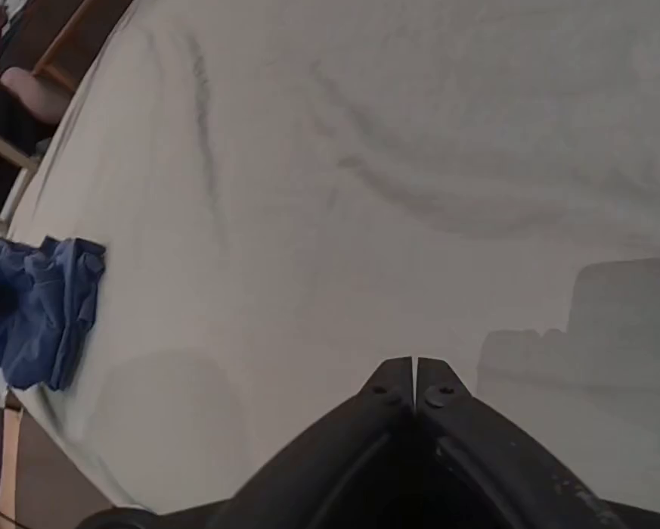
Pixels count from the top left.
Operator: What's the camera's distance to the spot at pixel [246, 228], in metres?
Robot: 0.301 metres
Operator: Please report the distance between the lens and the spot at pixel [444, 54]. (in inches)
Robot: 9.7 inches
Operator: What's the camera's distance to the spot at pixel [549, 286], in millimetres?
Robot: 169 millimetres
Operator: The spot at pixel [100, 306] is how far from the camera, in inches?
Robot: 16.1 inches
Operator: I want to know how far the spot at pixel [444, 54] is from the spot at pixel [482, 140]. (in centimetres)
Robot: 7.9 centimetres
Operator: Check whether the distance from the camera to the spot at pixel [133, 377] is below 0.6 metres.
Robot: yes
